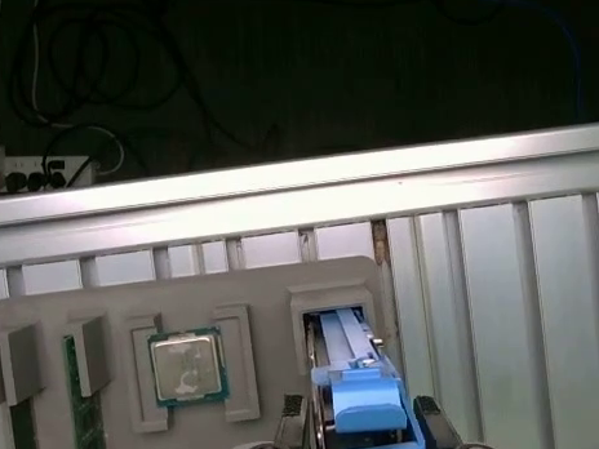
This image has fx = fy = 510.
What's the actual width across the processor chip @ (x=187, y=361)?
35 mm
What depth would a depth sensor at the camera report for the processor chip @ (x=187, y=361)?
257 mm
